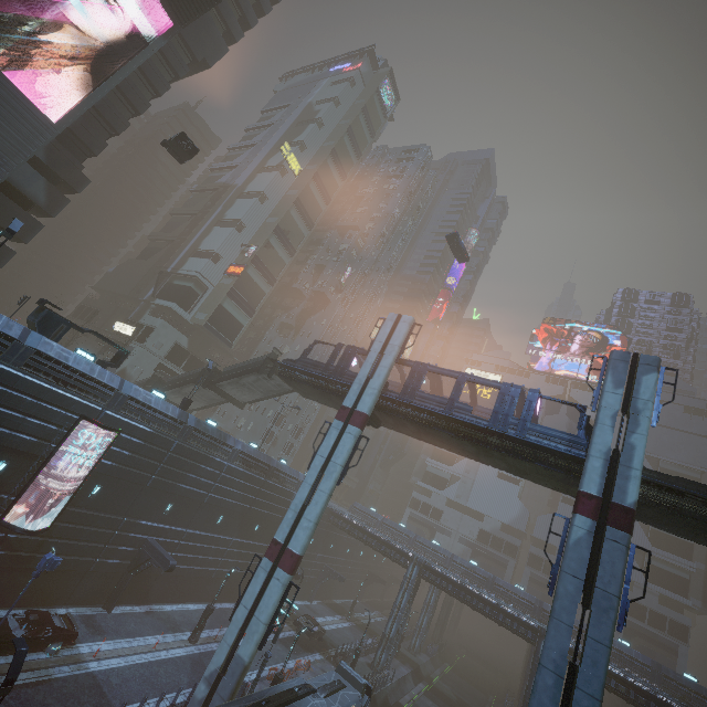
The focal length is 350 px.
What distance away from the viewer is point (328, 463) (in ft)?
73.4

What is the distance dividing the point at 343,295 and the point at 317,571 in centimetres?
4335

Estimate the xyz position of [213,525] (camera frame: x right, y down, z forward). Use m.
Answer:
(-12.70, 15.61, 32.12)

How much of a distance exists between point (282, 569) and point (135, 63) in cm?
3989

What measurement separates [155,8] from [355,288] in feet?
148

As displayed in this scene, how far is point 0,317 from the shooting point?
18.4 metres

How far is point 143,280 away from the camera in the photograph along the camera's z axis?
5169 centimetres

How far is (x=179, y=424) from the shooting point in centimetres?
2758

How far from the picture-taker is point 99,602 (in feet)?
82.2

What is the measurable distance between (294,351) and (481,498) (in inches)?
2083

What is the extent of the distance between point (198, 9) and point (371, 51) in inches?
1806

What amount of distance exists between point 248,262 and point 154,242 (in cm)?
2212

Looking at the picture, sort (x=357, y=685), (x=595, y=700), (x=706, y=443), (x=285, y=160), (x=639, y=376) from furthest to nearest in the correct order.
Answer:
1. (x=706, y=443)
2. (x=285, y=160)
3. (x=357, y=685)
4. (x=639, y=376)
5. (x=595, y=700)

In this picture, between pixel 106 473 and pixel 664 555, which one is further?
pixel 664 555

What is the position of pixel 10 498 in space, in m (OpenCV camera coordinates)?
(-18.83, 7.97, 19.41)

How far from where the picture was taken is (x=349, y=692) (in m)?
21.5

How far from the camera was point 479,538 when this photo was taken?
7425 centimetres

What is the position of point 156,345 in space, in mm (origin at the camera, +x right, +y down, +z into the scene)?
(-24404, -1025, 43750)

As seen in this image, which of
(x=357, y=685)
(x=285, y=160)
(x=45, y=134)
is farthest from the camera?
(x=285, y=160)

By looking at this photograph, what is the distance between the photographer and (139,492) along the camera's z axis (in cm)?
2588

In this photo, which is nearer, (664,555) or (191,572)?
(191,572)

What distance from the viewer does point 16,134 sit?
24547mm

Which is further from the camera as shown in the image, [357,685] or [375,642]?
[375,642]
